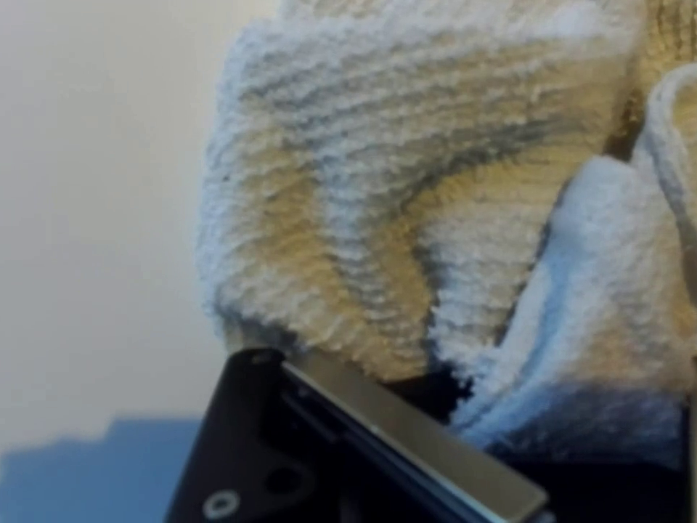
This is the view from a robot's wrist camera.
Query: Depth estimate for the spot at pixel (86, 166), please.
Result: 5in
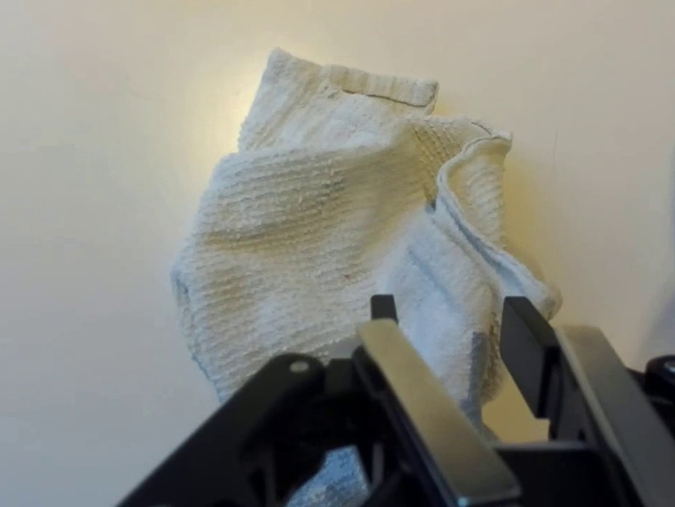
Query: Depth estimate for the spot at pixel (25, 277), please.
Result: 10in
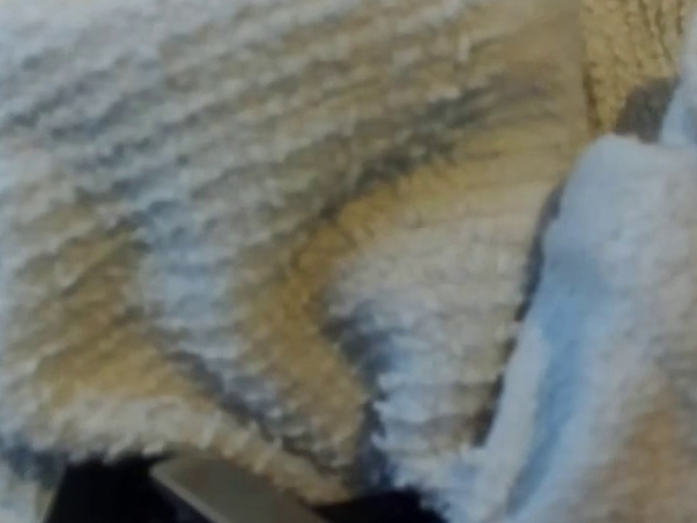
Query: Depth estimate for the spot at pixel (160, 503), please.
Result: 4in
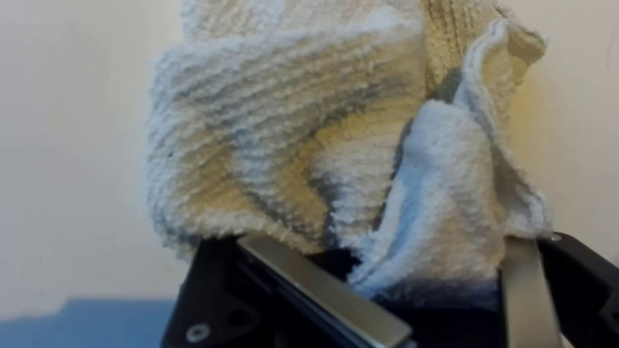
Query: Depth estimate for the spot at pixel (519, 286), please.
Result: 3in
